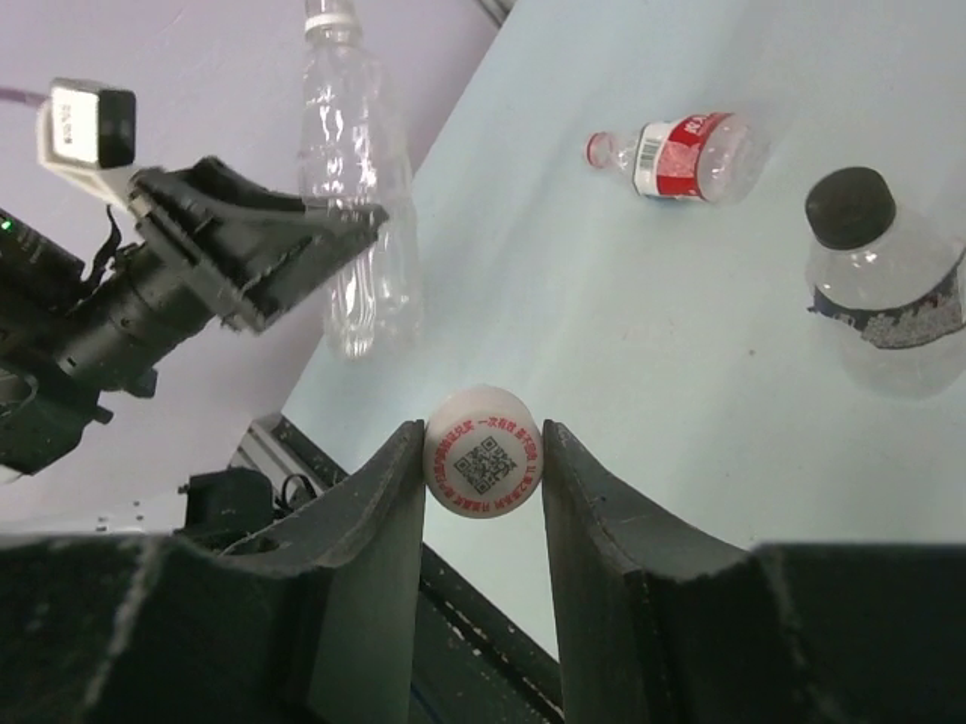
If a spotlight sweeping sideways lit the black cap near 850,207 first and then the white bottle cap near 485,445, which way was it moving, right or left?
=> Left
If this photo were flipped vertically, top to bottom, would the black cap near 850,207 be on the left or right side of the white bottle cap near 485,445?
=> Right
Suppose a radar at the camera lens pinged once. Would the echo off the white bottle cap near 485,445 arrive before the echo off the black cap near 850,207?
=> Yes
In a depth image where larger numbers mean farther from the camera, which would have the larger value, the black cap near 850,207 or the white bottle cap near 485,445?
=> The black cap
